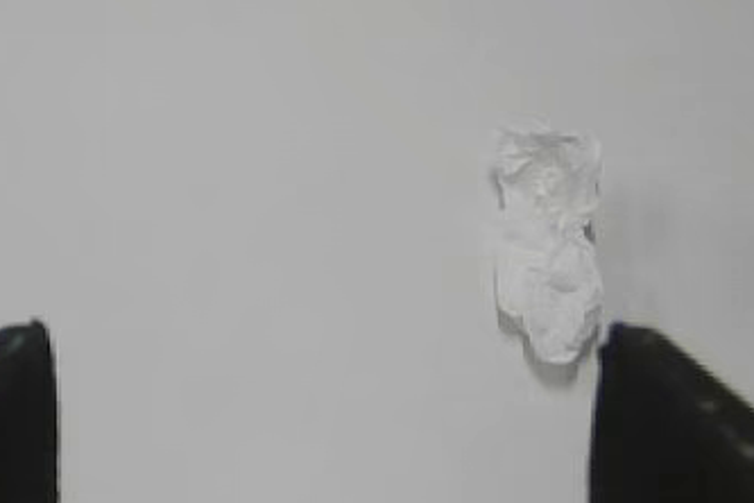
The scene depth at the tissue seen at (546,171) is 444 mm.
To fit around the tissue seen at (546,171), the fingers should spread 37 mm.
